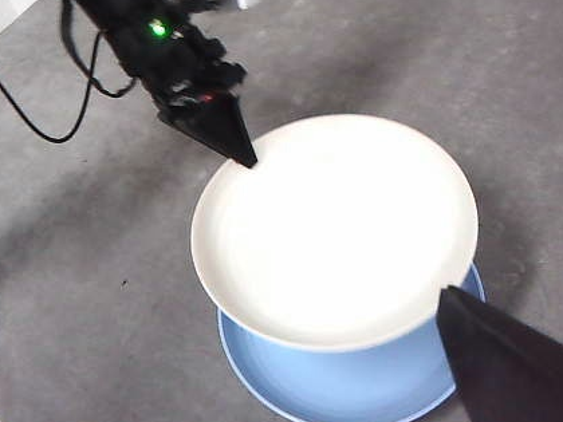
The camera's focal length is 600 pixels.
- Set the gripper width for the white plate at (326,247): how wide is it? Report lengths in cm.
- 19.8 centimeters
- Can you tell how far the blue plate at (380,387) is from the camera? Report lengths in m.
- 0.432 meters
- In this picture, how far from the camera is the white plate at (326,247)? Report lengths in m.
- 0.447 meters
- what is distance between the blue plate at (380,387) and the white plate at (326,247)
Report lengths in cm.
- 10.5 centimeters
